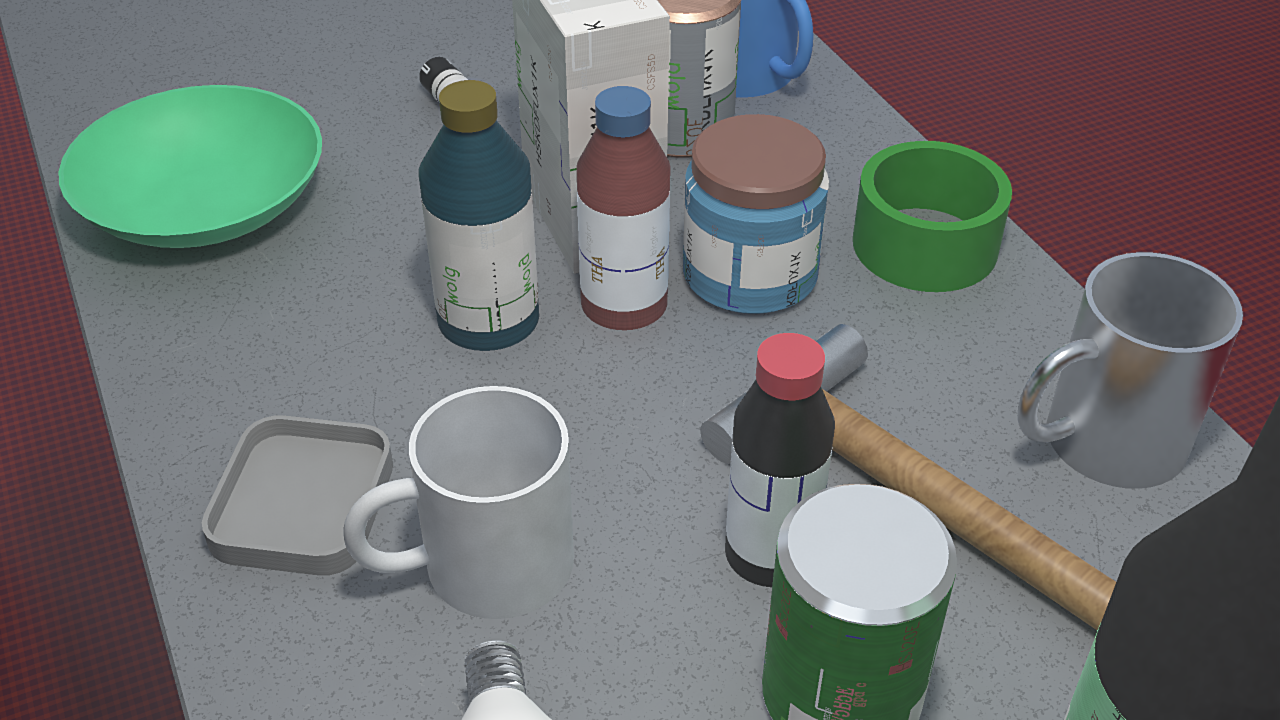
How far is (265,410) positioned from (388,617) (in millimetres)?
166

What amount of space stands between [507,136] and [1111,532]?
37.9 centimetres

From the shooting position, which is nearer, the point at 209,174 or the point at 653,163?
the point at 653,163

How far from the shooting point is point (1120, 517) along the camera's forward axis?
740 millimetres

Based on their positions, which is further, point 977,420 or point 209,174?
point 209,174

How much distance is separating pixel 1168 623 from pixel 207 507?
474 millimetres

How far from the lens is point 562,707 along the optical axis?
25.85 inches

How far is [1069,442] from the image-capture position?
2.490 ft

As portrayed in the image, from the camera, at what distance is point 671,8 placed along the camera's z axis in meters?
0.900

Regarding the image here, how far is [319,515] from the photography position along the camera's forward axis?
73.6 centimetres

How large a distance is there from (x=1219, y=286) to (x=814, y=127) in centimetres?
34.7

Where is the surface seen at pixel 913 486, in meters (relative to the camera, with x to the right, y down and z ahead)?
(0.140, 0.065, 0.729)

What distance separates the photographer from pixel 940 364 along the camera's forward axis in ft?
2.702

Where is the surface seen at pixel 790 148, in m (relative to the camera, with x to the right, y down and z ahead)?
(0.086, -0.122, 0.817)

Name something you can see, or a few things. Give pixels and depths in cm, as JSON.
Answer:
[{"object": "bottle", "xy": [623, 214], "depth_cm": 78.4}]

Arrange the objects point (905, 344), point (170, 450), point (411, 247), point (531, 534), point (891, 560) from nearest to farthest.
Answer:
point (891, 560) → point (531, 534) → point (170, 450) → point (905, 344) → point (411, 247)

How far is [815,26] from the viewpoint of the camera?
8.025 ft

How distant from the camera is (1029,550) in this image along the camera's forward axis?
0.694 meters
